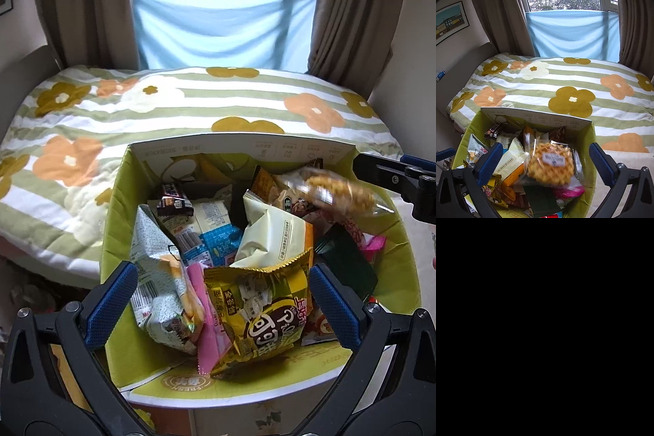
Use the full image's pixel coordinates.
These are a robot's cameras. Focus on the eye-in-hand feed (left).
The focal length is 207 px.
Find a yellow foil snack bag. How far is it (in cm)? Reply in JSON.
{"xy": [257, 308], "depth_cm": 12.4}
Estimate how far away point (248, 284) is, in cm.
12.7
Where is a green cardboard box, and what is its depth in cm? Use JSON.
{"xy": [113, 214], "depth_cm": 17.0}
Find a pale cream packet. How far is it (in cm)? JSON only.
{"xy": [270, 235], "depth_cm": 17.7}
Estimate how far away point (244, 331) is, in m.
0.12
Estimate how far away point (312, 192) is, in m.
0.21
